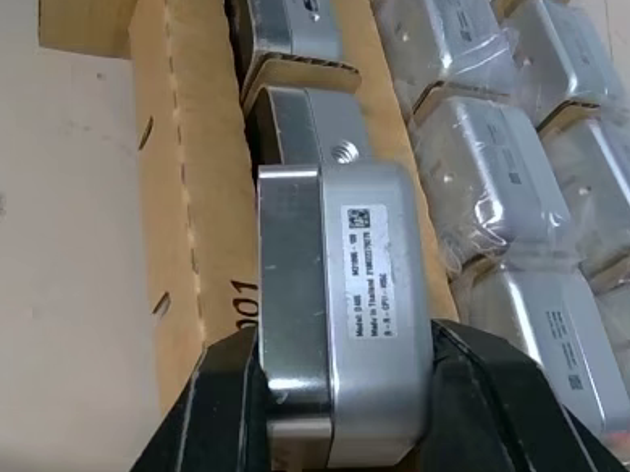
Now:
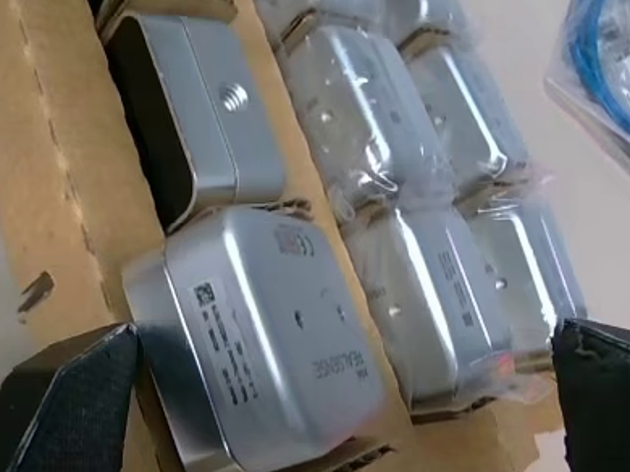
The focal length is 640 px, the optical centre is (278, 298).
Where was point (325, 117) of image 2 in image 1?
[446, 178]
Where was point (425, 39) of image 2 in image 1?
[572, 112]
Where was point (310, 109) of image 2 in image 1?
[434, 172]
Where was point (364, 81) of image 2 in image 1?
[483, 144]
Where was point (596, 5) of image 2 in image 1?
out of view
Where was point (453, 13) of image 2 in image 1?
[609, 88]
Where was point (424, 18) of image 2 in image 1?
[571, 93]
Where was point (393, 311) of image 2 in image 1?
hidden
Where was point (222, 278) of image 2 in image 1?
moved
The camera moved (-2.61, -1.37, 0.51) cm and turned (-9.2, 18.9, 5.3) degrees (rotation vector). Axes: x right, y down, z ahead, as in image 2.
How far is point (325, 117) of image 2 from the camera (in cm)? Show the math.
In image 1: (446, 178)
Lens distortion: small
Corrected for the turn = (446, 178) rotated by (9.2, -18.9, -5.3) degrees = (217, 66)
Parallax in x = 217 − 325 = -108 px
Pixels from centre = 217 − 278 = -61 px
Depth = (focal length × move right − pixels from centre × move ahead) / parallax = (640 × (-2.61) − (-61) × 0.51) / (-108) = (-1670.4 − (-31.11)) / (-108) = -1639.29 / (-108) = 15.2 cm
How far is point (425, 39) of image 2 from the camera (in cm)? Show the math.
In image 1: (572, 112)
Lens distortion: small
Corrected for the turn = (572, 112) rotated by (9.2, -18.9, -5.3) degrees = (331, -1)
Parallax in x = 331 − 425 = -94 px
Pixels from centre = 331 − 278 = 53 px
Depth = (focal length × move right − pixels from centre × move ahead) / parallax = (640 × (-2.61) − 53 × 0.51) / (-94) = (-1670.4 − 27.03) / (-94) = -1697.43 / (-94) = 18.1 cm
